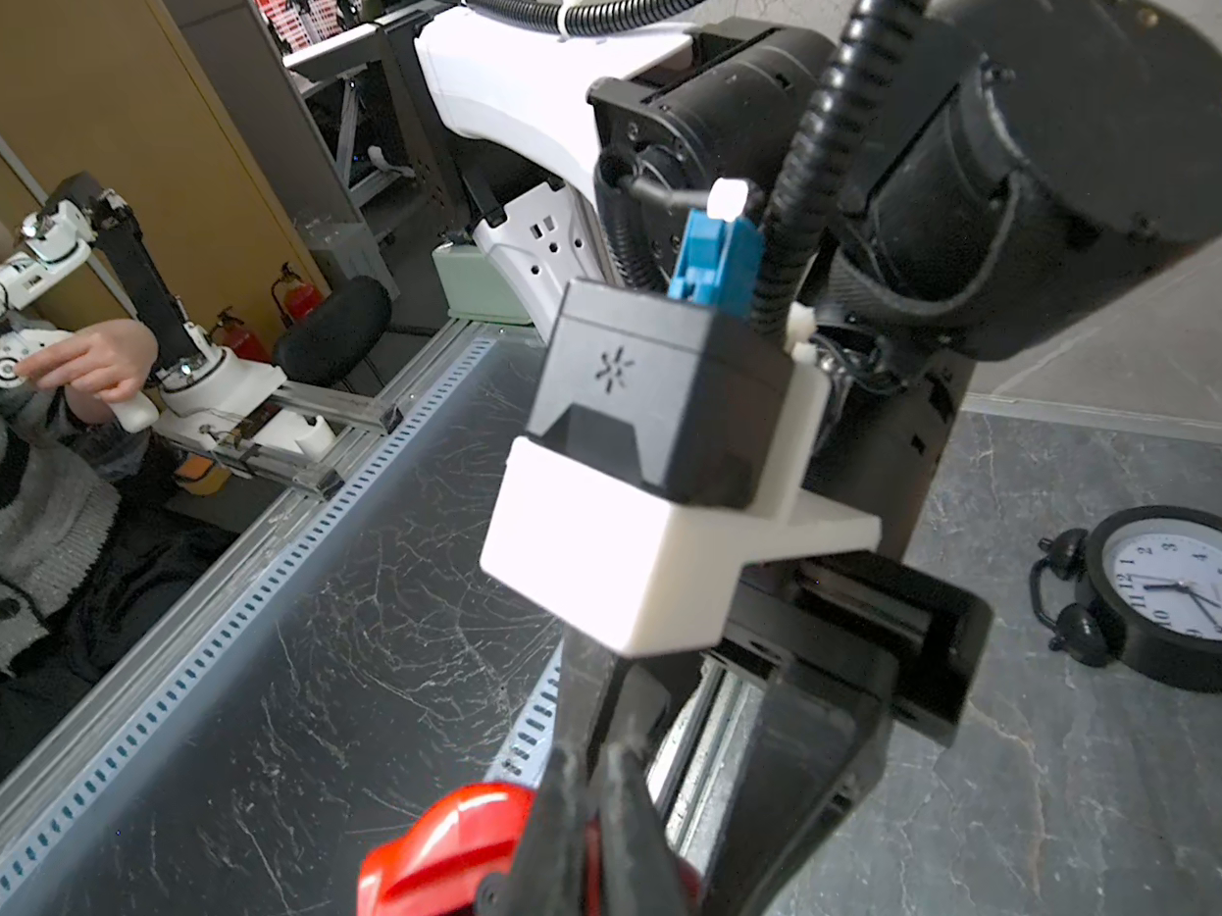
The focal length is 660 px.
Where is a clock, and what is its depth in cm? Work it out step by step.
Location: (1185, 585)
Edge pixels: (1157, 680), (1201, 512)
Size in the image = sqrt((1201 - 1157)^2 + (680 - 512)^2) = 174 px
Physical size ≈ 11.0 cm
Depth = focal length * physical size / size in the image = 660 * 11.0 / 174 = 41.7 cm
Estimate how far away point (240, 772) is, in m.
0.56
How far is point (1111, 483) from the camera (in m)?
0.51
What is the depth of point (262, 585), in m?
0.71
